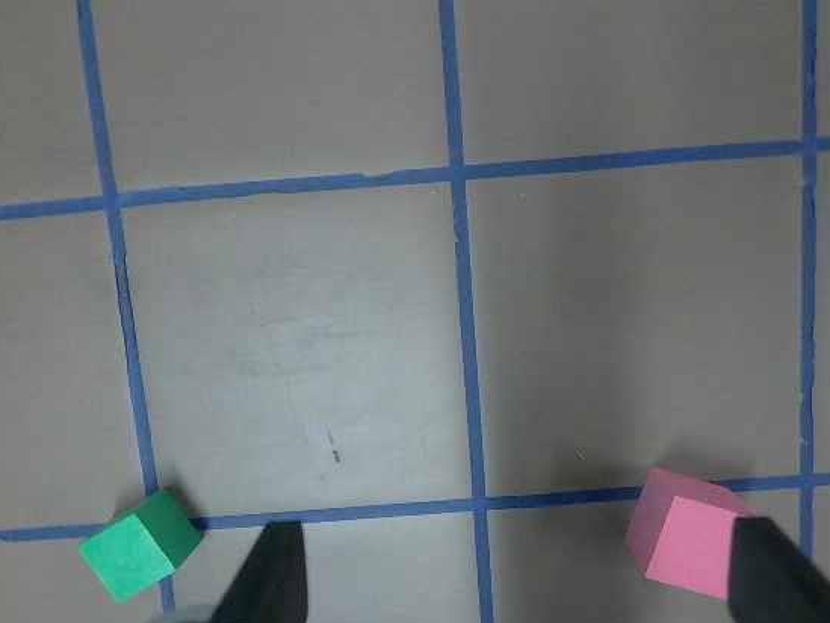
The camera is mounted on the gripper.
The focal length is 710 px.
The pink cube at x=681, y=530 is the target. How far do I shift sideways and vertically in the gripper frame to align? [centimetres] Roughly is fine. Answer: To center the pink cube at x=681, y=530 on the tool axis, the gripper moves 12 cm to the right and 13 cm down.
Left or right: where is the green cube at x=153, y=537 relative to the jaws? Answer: I'd say left.
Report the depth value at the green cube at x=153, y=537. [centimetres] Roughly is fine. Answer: 47 cm or so.
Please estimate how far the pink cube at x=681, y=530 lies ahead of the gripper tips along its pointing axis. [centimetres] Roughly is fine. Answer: About 28 cm, forward only.
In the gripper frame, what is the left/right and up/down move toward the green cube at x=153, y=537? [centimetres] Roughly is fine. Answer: Move the gripper 23 cm to the left and 14 cm down.
